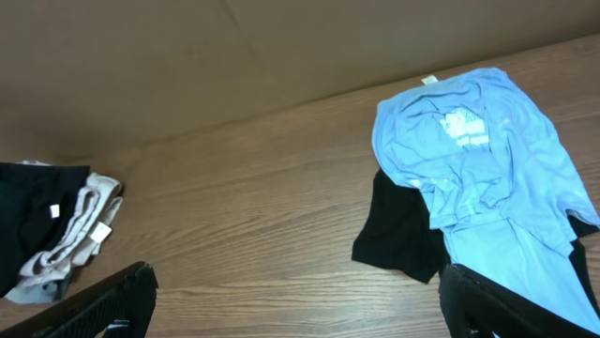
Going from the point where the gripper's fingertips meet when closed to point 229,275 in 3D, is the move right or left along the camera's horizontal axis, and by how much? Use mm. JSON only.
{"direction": "left", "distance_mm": 127}

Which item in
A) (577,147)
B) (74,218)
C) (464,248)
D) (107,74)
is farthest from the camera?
(74,218)

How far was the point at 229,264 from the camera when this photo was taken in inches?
22.75

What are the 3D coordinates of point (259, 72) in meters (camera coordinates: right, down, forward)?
(-0.075, -0.186, 0.596)

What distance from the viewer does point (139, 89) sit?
1.997 feet

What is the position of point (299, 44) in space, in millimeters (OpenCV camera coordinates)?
(4, -219, 542)

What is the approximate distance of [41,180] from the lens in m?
0.682

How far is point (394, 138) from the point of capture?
0.577 m

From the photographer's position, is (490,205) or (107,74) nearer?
(490,205)

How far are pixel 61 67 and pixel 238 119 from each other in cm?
34.9

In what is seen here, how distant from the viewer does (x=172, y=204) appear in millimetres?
683

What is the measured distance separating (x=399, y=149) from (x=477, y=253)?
0.697 ft

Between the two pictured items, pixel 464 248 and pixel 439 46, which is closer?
pixel 464 248

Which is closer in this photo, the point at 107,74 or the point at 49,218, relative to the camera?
the point at 107,74

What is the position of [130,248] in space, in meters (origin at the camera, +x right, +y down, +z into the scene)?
(-0.366, 0.177, 0.664)

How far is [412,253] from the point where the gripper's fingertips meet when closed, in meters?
0.440

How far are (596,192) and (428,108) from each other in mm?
277

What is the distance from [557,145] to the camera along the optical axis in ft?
1.584

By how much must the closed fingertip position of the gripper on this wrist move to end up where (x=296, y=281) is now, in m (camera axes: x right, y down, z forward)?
(-0.001, 0.162, 0.431)

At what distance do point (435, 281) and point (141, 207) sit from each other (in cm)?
63.0

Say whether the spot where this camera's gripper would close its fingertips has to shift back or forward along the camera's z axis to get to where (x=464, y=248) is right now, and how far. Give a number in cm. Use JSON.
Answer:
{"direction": "forward", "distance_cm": 35.3}

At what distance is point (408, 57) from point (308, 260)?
1.418 feet

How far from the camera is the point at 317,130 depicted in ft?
2.151

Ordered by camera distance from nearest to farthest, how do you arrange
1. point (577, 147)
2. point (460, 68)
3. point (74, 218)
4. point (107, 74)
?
1. point (577, 147)
2. point (107, 74)
3. point (460, 68)
4. point (74, 218)

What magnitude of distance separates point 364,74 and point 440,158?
231mm

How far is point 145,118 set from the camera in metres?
0.699

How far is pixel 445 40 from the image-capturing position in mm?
565
